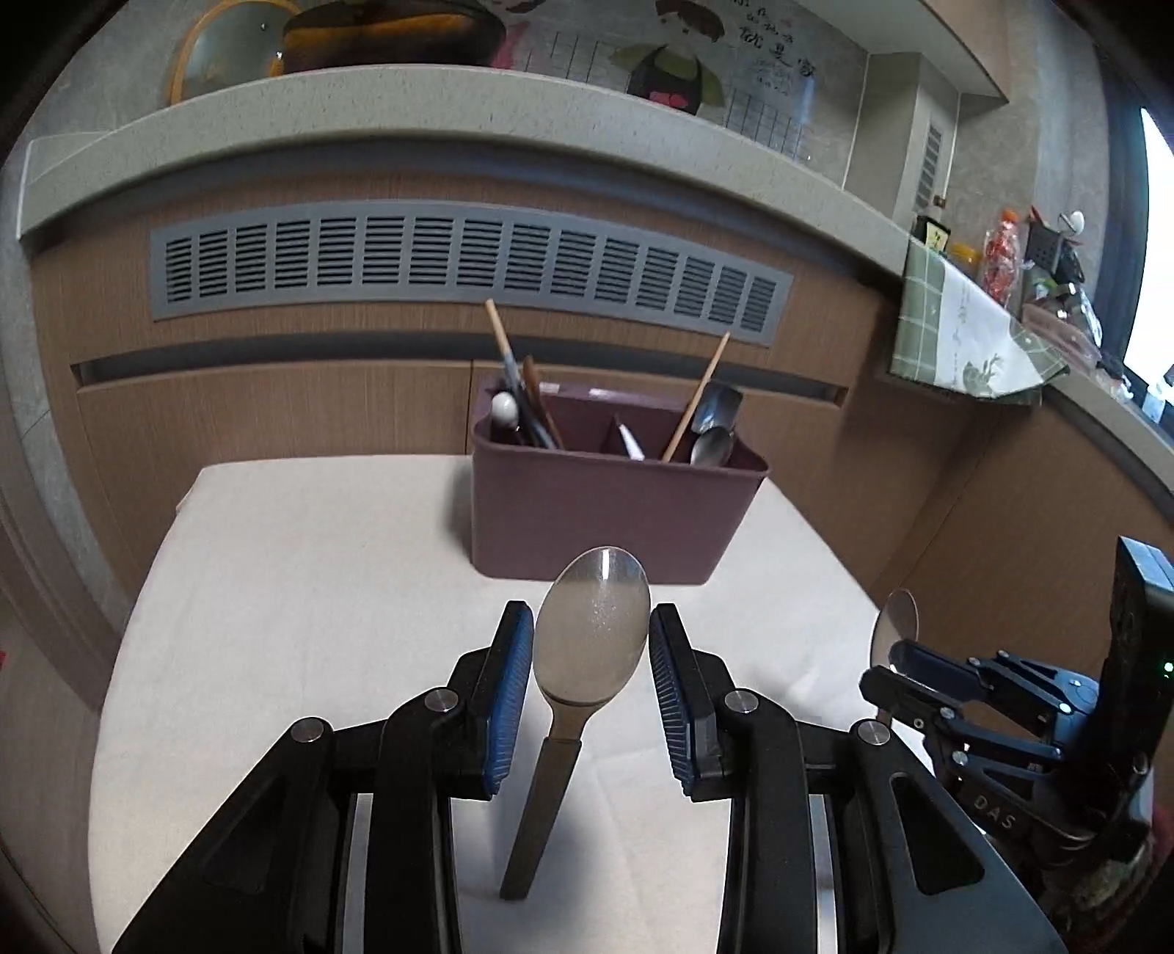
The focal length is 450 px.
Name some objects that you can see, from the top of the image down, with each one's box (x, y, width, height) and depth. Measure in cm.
- green checkered cloth: [890, 239, 178, 165]; 40.6 cm
- purple plastic utensil holder: [471, 385, 298, 199]; 26.5 cm

